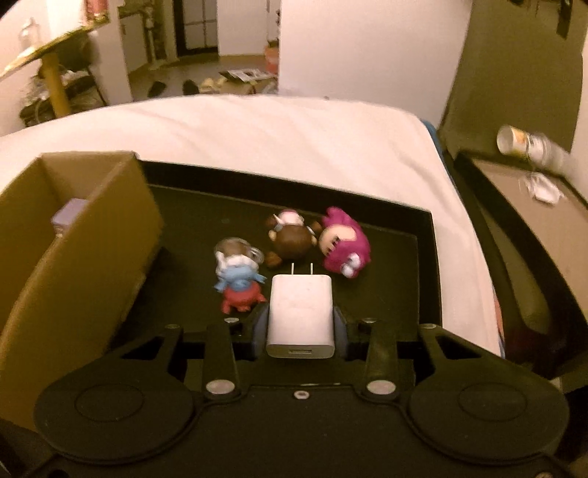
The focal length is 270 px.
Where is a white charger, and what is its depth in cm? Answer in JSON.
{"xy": [300, 313], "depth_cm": 12.2}
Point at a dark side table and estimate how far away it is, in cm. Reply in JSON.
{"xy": [533, 206], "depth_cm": 32.5}
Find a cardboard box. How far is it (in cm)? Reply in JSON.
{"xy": [92, 235], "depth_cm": 12.2}
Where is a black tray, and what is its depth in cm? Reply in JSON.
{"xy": [404, 235], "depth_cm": 24.3}
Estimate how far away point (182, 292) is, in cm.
19.4
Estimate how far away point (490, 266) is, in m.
0.264
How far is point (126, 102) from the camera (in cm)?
131.0
